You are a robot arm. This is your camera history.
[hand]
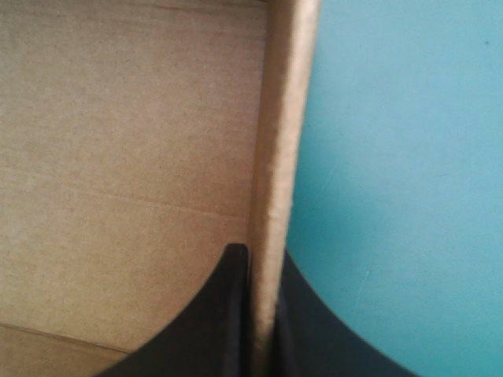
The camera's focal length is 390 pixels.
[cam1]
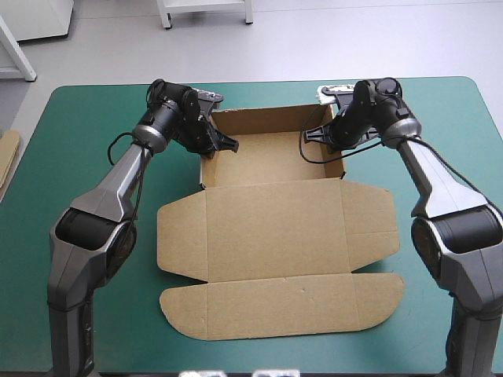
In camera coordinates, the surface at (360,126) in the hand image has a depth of 19.2 cm.
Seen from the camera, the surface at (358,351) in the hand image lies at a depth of 6.9 cm.
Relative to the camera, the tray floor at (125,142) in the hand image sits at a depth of 18.3 cm.
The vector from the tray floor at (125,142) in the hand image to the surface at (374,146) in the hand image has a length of 12.1 cm.
